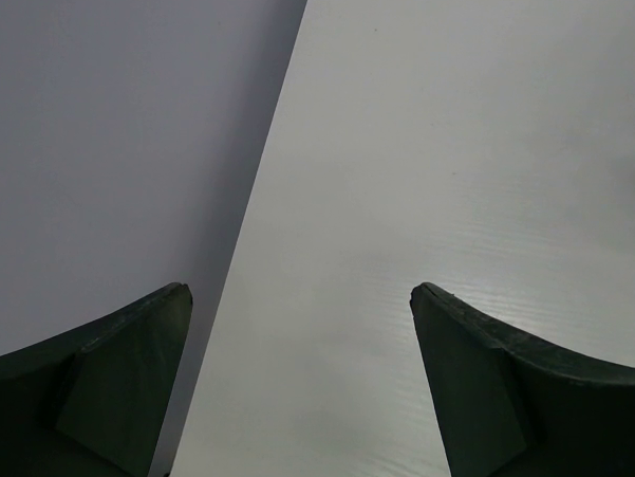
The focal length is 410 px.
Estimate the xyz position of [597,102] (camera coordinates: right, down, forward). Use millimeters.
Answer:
(171, -83, 253)

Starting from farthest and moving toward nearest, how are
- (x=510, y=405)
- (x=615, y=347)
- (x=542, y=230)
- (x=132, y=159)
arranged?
1. (x=132, y=159)
2. (x=542, y=230)
3. (x=615, y=347)
4. (x=510, y=405)

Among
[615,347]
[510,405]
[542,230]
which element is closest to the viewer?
[510,405]

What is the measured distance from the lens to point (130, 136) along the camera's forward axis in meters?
0.269

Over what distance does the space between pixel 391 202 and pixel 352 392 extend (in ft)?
0.423

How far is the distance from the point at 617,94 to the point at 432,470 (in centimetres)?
24.7

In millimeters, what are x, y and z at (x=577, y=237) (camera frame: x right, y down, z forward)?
(149, -1, 235)

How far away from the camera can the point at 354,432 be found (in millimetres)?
253

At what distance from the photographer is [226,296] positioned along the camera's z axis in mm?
319

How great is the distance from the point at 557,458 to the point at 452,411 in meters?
0.046

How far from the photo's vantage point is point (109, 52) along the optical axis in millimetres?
250

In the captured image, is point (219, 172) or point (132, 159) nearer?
point (132, 159)

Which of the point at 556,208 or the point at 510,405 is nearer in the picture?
the point at 510,405

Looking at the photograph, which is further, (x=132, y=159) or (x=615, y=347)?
(x=132, y=159)

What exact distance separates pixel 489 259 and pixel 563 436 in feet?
0.667

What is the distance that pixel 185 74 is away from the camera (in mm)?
302

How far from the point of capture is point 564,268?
0.233 metres

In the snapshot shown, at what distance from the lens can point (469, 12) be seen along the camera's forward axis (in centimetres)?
30.7

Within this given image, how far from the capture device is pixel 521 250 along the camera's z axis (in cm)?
24.5

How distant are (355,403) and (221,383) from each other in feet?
0.338

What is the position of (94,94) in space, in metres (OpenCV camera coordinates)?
(-0.133, -0.086, 0.245)

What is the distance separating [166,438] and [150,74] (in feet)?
0.865

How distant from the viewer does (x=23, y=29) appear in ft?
0.687
